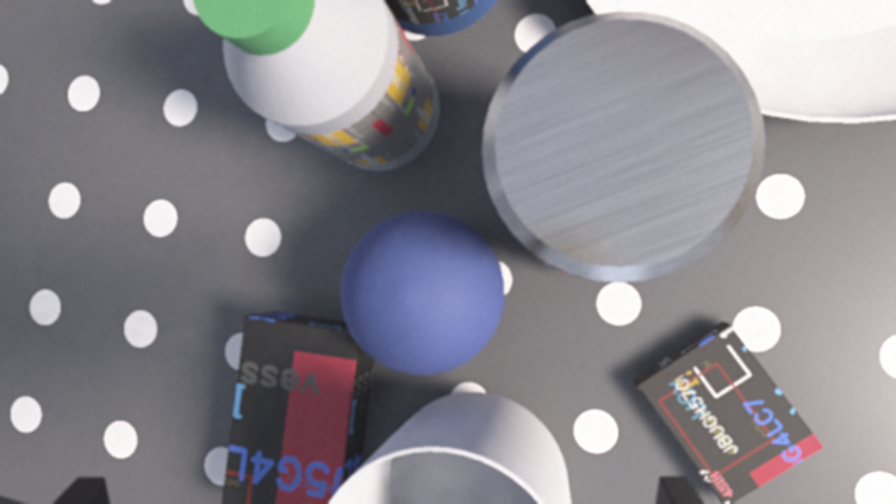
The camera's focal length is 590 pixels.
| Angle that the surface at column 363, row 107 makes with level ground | 89 deg |
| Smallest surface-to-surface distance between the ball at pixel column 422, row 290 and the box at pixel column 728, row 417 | 0.064m |
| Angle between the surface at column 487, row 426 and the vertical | 0 deg |
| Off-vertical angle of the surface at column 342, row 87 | 32 deg |
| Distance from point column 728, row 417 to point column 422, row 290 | 0.138m |
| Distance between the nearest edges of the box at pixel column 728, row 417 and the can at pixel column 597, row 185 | 0.039m |
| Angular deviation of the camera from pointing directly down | 10 deg |
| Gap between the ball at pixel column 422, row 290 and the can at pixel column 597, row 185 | 0.011m |
